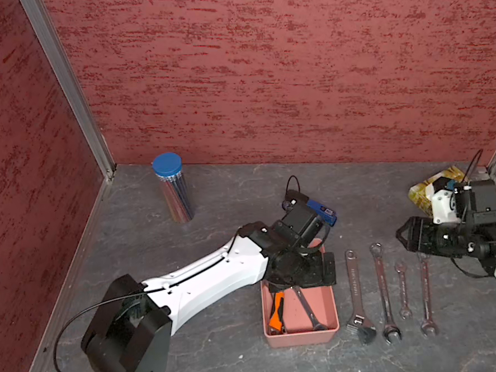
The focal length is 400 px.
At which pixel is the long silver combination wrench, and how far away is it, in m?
(367, 332), 0.913 m
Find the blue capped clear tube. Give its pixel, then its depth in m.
(167, 166), 0.954 m
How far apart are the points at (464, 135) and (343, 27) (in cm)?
50.7
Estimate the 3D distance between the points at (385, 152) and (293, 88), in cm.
36.2
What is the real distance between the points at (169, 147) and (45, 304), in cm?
53.3
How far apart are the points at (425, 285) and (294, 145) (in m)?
0.54
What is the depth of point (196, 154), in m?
1.23
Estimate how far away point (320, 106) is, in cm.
110.0
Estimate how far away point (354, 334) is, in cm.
90.8
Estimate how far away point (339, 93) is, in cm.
106.2
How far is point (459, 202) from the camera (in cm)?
66.4
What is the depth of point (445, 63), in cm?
100.5
